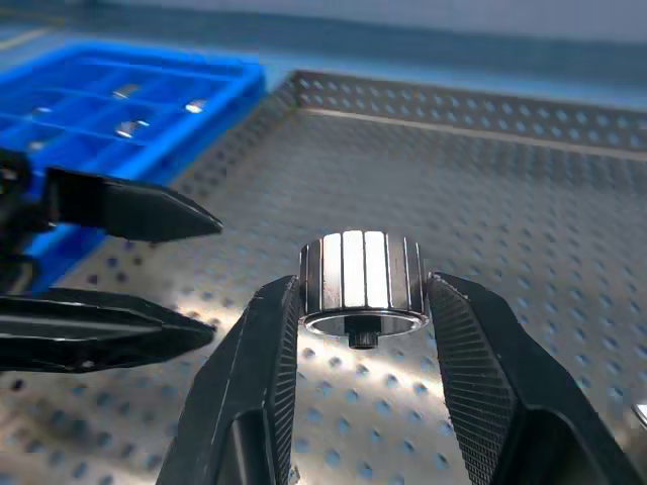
Point (270, 137) appears at a camera distance of 390 mm.
The distance from the camera to point (315, 220) exceeds that to point (378, 439) by 117 mm.
Taking depth into account, point (410, 252) and the shiny ribbed silver roller located at (362, 277) are 17 mm apart.
The camera sees the shiny ribbed silver roller located at (362, 277) at a depth of 97 mm.
The segment joining point (73, 278) and point (270, 137) has a length of 230 mm.
Point (128, 463) sits 186 mm from the camera.
Point (73, 278) lies at roughly 215 mm from the camera.
